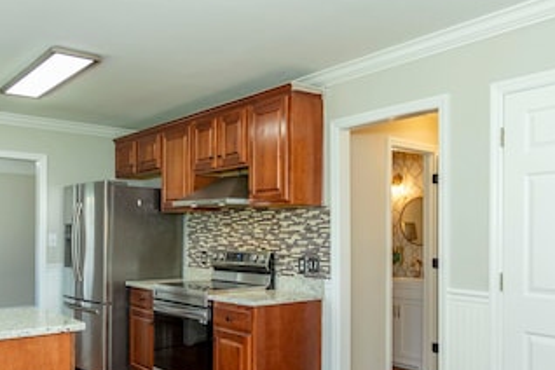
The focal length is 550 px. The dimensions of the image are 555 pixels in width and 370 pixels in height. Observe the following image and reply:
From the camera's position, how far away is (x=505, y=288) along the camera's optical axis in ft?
9.16

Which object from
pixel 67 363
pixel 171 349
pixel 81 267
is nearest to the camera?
pixel 67 363

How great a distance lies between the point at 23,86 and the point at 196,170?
4.54ft

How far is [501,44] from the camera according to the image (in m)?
2.91

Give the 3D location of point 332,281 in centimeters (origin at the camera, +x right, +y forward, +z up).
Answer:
(37, 372, -67)

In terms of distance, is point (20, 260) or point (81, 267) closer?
point (81, 267)

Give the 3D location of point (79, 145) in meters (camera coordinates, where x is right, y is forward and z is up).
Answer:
(-1.98, 5.45, 0.38)

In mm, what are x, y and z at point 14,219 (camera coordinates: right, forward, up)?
(-3514, 7205, -466)

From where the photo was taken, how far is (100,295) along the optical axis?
469 cm

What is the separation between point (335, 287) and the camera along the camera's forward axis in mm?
3699

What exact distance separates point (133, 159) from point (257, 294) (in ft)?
7.18

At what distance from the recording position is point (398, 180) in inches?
218

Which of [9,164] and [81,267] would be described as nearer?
[81,267]

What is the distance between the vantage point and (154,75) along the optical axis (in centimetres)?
391

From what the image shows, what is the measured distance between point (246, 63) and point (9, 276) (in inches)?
204

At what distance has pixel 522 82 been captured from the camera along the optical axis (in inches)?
110

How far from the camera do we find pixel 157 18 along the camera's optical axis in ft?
9.56

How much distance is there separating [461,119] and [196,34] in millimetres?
1538

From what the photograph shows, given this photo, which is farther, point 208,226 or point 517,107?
point 208,226

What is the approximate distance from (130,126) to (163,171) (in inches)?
42.2

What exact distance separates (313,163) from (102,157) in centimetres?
275

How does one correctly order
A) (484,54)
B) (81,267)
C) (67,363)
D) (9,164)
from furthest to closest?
(9,164)
(81,267)
(484,54)
(67,363)

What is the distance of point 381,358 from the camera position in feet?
13.7
